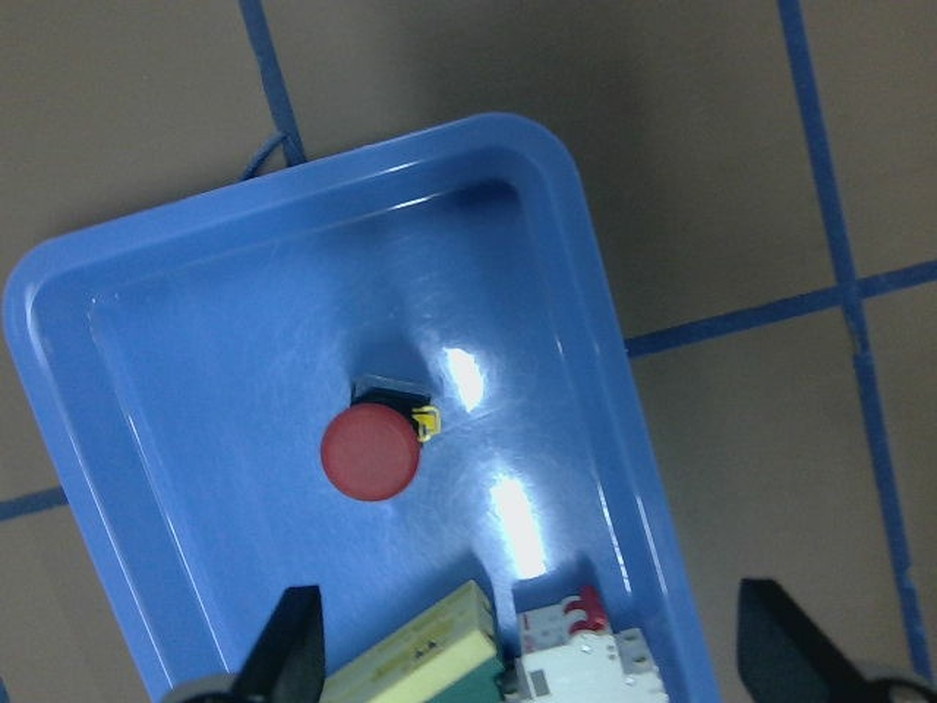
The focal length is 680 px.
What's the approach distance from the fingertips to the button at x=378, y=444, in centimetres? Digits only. 9.5
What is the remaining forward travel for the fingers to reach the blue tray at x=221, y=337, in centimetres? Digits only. 16.7
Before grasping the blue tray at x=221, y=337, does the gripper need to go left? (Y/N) Y
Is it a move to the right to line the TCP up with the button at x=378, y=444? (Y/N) N
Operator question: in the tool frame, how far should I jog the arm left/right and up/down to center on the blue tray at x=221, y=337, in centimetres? 13.2 to the left, then 4.7 up
